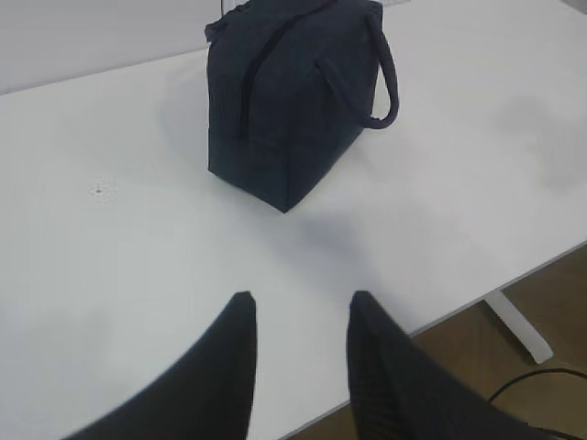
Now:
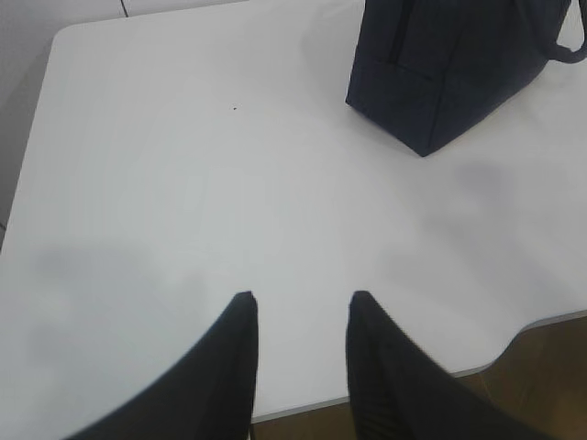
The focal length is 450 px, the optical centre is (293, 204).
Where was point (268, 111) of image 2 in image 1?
[132, 187]
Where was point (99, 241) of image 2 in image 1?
out of view
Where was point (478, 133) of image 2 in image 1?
[326, 184]
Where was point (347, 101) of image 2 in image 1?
[209, 169]
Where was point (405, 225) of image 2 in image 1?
[279, 280]
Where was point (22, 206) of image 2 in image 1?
out of view
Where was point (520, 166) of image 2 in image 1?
[362, 209]
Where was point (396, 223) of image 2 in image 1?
[271, 280]
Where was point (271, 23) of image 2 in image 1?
[120, 93]
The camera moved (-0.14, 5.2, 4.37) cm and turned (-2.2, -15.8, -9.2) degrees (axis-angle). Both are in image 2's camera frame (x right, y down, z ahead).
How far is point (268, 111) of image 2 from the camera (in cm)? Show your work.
In image 1: (132, 187)
Lens distortion: small
Corrected for the turn = (132, 187) rotated by (2.2, 15.8, 9.2) degrees = (267, 156)
Parallax in y = 156 - 111 = 45 px
Pixels from centre = 156 - 204 = -48 px
Depth = (focal length * move down - pixels from centre * move ahead) / parallax = (450 * 5.2 - (-48) * 4.37) / 45 = (2340 - (-209.76)) / 45 = 2549.76 / 45 = 56.7 cm
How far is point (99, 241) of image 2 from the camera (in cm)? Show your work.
In image 1: out of view, so can't triangulate
Depth ≈ 44.3 cm
